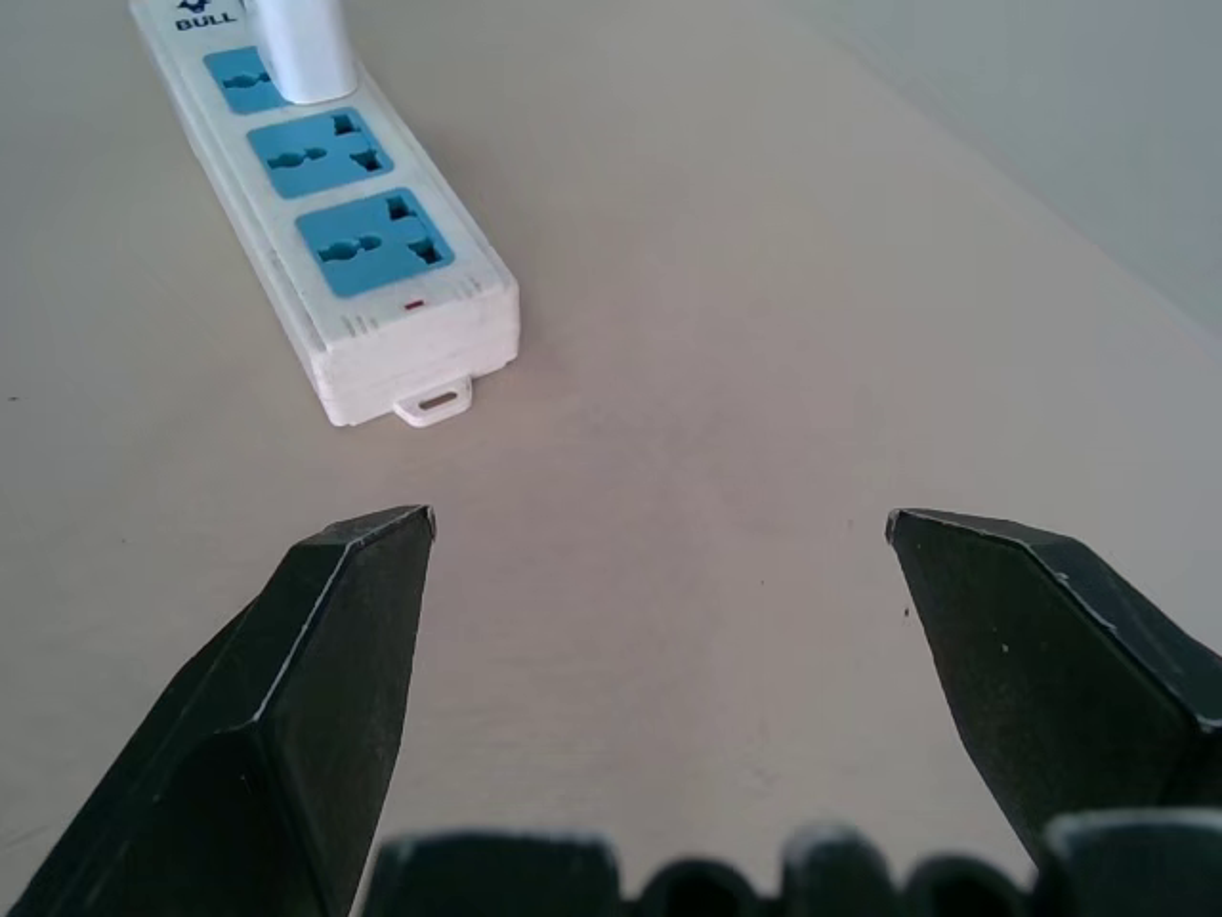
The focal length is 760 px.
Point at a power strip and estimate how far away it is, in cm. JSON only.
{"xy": [392, 295], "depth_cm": 19.7}
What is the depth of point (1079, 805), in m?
0.068
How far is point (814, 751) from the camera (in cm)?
18.0
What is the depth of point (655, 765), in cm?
17.4
